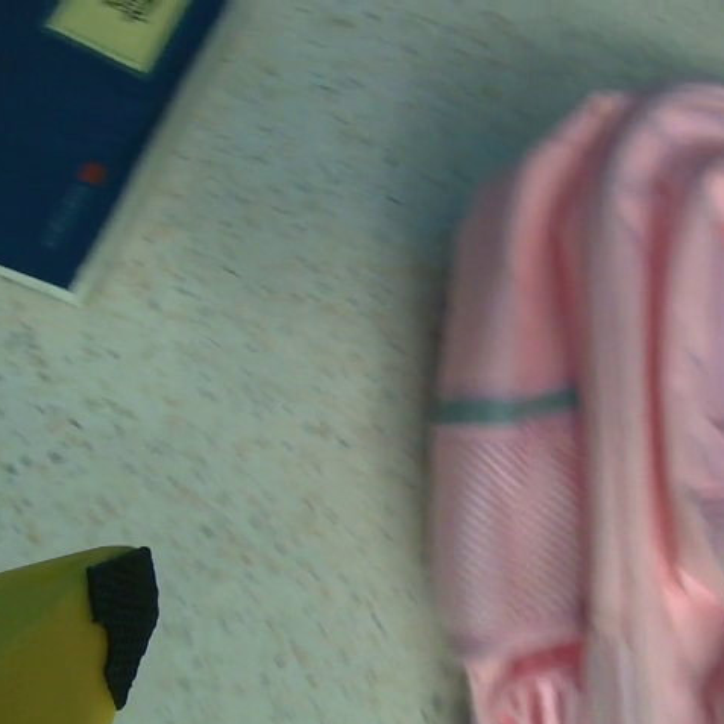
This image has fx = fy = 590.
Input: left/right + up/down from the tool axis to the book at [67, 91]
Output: 12.0 cm left, 6.5 cm up
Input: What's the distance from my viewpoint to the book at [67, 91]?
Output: 18.7 cm
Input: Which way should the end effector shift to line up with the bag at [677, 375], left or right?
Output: Right
